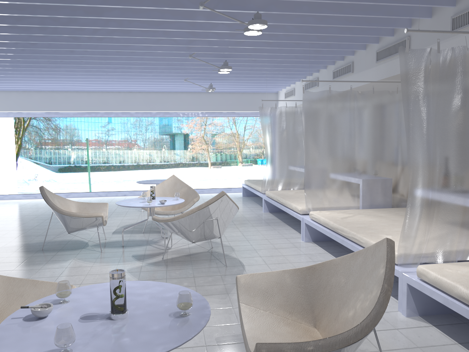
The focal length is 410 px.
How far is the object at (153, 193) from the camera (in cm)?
498.0
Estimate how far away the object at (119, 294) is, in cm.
163.5
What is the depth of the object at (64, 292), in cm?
179.4
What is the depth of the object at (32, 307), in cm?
164.1
